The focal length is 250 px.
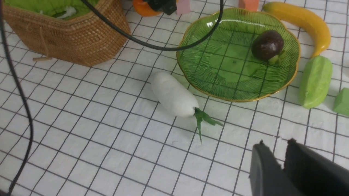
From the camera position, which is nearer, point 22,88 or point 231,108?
point 231,108

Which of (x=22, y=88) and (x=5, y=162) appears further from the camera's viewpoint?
(x=22, y=88)

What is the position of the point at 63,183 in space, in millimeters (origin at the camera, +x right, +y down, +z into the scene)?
(-210, 146, 448)

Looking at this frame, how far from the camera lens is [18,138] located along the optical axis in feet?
1.661

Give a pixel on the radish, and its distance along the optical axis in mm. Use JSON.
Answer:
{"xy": [175, 94], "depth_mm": 459}

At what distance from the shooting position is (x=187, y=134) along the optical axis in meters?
0.471

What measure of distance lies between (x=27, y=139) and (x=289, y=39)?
1.902ft

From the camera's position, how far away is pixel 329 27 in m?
0.565

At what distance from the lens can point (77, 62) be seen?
1.903ft

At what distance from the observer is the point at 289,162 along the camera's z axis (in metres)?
0.105

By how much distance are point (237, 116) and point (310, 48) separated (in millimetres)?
237

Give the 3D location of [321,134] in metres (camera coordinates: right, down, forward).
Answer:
(0.253, 0.057, 0.443)

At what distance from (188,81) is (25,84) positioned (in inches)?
15.23

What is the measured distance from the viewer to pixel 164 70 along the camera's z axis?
55.1 centimetres

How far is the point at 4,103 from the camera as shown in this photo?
1.832 ft

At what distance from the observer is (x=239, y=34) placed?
0.580m

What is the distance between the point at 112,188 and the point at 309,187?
401 millimetres

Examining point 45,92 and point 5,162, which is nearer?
point 5,162
